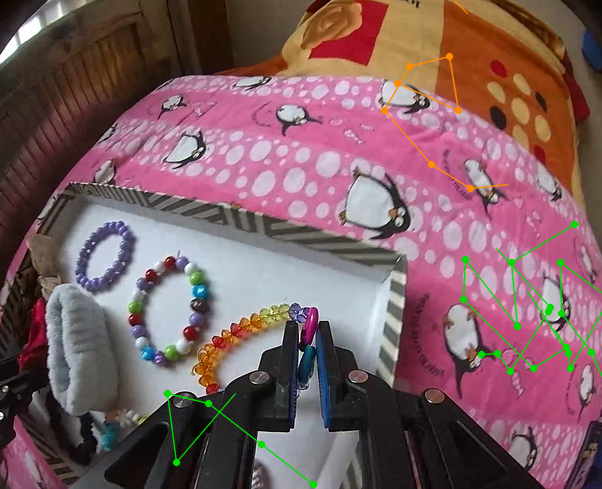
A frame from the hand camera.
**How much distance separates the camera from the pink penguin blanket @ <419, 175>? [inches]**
Around 7.0 inches.

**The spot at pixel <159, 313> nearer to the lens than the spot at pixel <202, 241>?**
Yes

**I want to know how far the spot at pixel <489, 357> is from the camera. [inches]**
The camera is 4.8 inches from the spot at pixel <489, 357>.

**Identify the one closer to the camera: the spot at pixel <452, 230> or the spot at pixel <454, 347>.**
The spot at pixel <454, 347>, I think.

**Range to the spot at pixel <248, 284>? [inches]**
Its depth is about 6.0 inches.

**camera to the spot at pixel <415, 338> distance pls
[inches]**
Depth: 5.3 inches.

